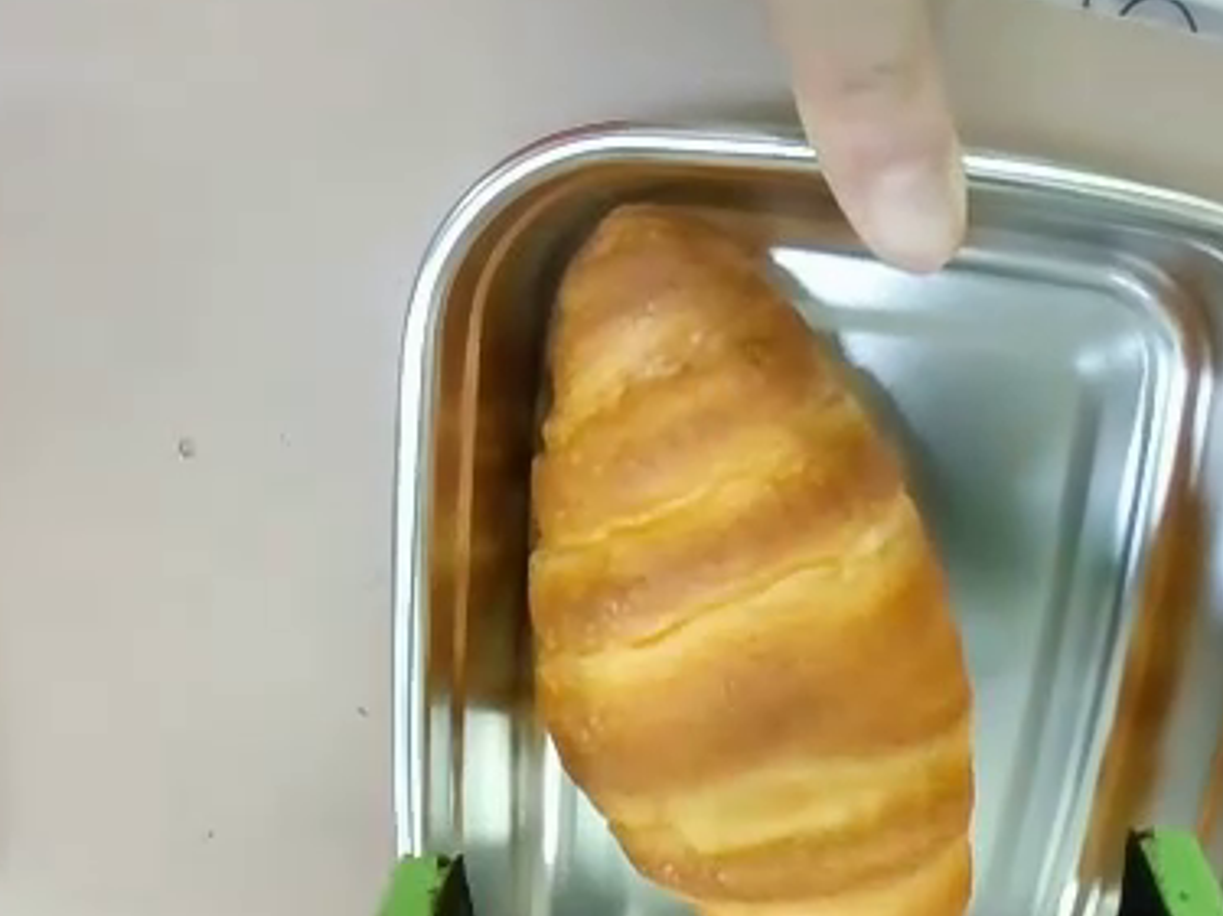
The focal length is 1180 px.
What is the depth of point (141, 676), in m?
0.227
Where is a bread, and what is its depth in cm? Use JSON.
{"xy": [748, 640], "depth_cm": 16.4}
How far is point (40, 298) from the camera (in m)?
0.203
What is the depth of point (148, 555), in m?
0.218
